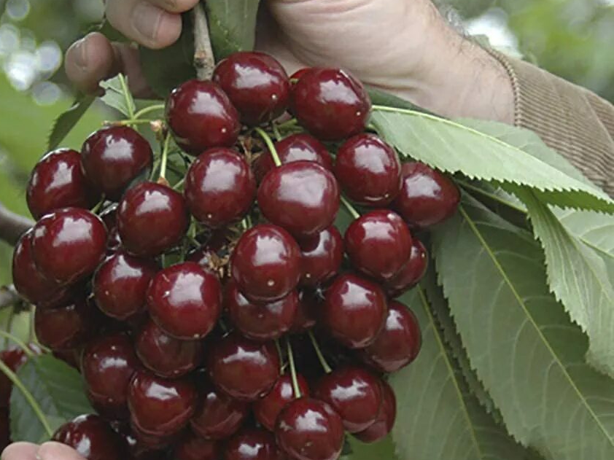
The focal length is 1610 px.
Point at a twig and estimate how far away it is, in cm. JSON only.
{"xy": [202, 44], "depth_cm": 55.2}
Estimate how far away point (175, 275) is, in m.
0.496
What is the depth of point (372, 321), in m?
0.514
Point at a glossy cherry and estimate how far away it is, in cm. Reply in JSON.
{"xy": [265, 263], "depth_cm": 48.7}
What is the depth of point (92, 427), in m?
0.564
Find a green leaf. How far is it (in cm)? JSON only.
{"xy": [451, 420], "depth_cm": 60.4}
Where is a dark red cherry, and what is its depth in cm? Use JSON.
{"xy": [109, 372], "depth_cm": 53.0}
